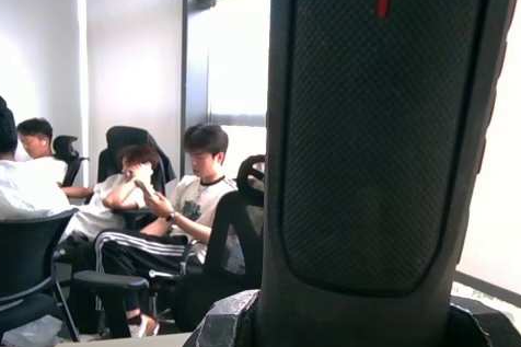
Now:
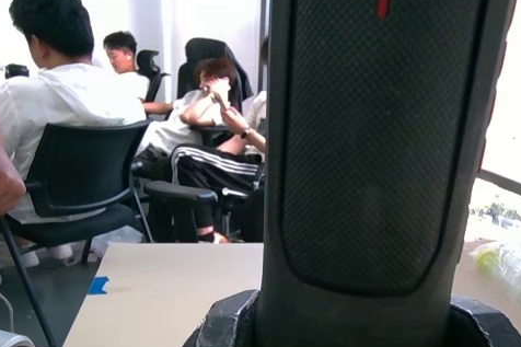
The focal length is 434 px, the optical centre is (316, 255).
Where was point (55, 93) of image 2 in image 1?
out of view
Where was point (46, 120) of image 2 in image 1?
out of view
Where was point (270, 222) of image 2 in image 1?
on the gripper
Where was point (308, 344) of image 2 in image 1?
on the gripper
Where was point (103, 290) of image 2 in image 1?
out of view
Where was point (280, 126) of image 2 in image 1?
on the gripper
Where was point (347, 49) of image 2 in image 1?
on the gripper
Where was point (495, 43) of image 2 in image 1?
on the gripper
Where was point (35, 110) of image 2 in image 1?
out of view
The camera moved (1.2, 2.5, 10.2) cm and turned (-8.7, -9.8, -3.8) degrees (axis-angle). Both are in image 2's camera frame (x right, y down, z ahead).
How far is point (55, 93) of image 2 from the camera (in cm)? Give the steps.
Same point in image 1: out of view, so can't triangulate
Depth by eye ≈ 126.3 cm
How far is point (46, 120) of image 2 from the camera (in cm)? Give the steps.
Same point in image 1: out of view, so can't triangulate
Depth by eye ≈ 127.5 cm
